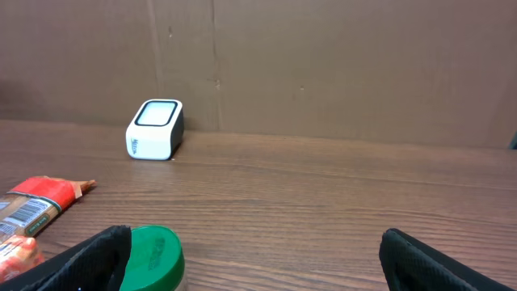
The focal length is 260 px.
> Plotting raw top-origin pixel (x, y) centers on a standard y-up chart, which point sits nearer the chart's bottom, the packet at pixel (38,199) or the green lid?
the packet
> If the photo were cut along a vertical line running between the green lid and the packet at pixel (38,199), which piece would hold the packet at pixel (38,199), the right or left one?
left
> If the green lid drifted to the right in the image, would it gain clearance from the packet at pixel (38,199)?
yes
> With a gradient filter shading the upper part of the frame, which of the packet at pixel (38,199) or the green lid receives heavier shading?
the packet
